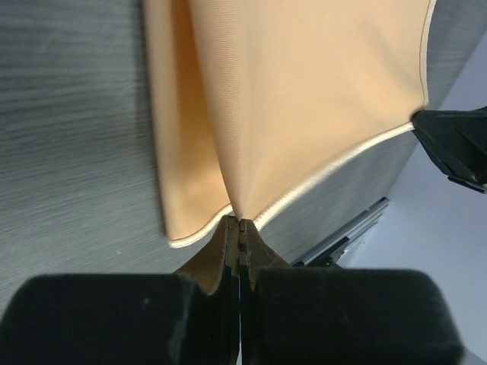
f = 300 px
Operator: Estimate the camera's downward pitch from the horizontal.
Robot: Around 32°
